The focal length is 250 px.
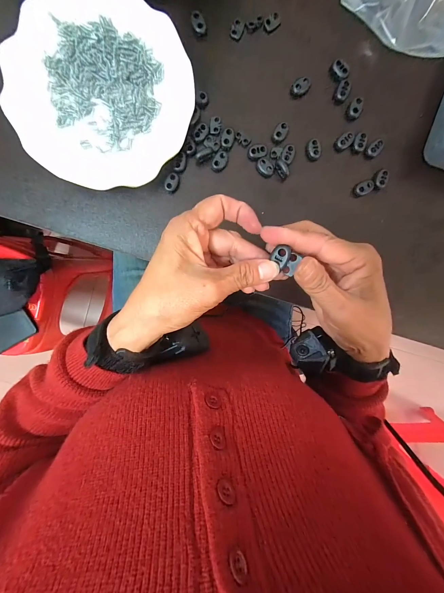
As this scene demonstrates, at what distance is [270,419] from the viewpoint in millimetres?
177

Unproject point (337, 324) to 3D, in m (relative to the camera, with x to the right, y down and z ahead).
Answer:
(0.089, 0.022, 0.190)

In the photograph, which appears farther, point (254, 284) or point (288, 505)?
point (254, 284)

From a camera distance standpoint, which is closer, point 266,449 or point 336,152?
point 266,449

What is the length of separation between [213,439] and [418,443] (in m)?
1.54

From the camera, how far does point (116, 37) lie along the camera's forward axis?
0.800 ft

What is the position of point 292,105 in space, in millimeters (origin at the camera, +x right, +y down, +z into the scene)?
(78, -213, 276)

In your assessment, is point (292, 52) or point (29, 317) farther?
point (29, 317)

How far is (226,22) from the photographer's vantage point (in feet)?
0.86

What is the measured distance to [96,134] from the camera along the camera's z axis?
10.48 inches

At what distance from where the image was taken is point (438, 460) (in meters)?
1.12

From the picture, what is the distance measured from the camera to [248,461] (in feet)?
0.51

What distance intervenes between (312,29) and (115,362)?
388 millimetres

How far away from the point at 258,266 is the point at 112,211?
19.3 centimetres

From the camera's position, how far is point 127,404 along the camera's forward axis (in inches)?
6.90

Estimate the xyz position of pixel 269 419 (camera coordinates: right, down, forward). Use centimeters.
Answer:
(3.4, 8.8, 17.7)

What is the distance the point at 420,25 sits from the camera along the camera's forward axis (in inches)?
9.89

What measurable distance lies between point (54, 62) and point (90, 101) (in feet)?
0.14

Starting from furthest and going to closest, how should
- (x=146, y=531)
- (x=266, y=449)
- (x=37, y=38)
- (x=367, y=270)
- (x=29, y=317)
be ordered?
(x=29, y=317) → (x=37, y=38) → (x=367, y=270) → (x=266, y=449) → (x=146, y=531)

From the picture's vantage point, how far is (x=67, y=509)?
0.13 metres

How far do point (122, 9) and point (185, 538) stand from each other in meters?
0.42

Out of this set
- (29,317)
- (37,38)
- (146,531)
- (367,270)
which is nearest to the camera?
(146,531)

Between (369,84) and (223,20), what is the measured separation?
17.2 cm
